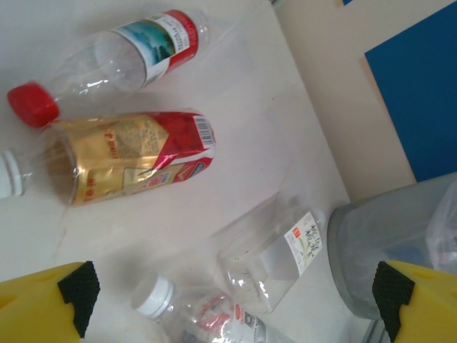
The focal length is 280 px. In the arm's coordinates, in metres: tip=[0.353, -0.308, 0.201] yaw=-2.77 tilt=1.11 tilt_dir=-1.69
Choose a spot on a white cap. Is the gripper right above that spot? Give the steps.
White cap: pixel (151, 298)
Going straight down, the gripper lands at: (68, 295)
Gap right in the picture ≈ 0.046 m
Gap up in the picture ≈ -0.002 m
Picture right, in the arm's axes = (cos(yaw), sin(yaw)) = (cos(-2.77), sin(-2.77)) = (-0.932, -0.363)
Picture up, in the arm's axes = (-sin(yaw), cos(yaw)) = (0.363, -0.932)
Move = gap right × picture right + gap up × picture up = 0.046 × (-0.932, -0.363) + (-0.002) × (0.363, -0.932) = (-0.044, -0.015) m
Goal = tip + move = (0.353, -0.308) + (-0.044, -0.015) = (0.309, -0.323) m
Length of the move = √((-0.044)² + (-0.015)²) = 0.046 m
Lined up (within 0.02 m)? 0.046 ≥ 0.02, so no
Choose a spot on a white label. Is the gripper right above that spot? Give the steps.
White label: pixel (303, 239)
Going straight down, the gripper lands at: (68, 295)
Gap right in the picture ≈ 0.250 m
Gap up in the picture ≈ 0.072 m
Picture right, in the arm's axes = (cos(yaw), sin(yaw)) = (cos(-2.77), sin(-2.77)) = (-0.932, -0.363)
Picture up, in the arm's axes = (-sin(yaw), cos(yaw)) = (0.363, -0.932)
Move = gap right × picture right + gap up × picture up = 0.250 × (-0.932, -0.363) + 0.072 × (0.363, -0.932) = (-0.207, -0.158) m
Goal = tip + move = (0.353, -0.308) + (-0.207, -0.158) = (0.146, -0.466) m
Length of the move = √((-0.207)² + (-0.158)²) = 0.260 m
Lined up (within 0.02 m)? 0.260 ≥ 0.02, so no
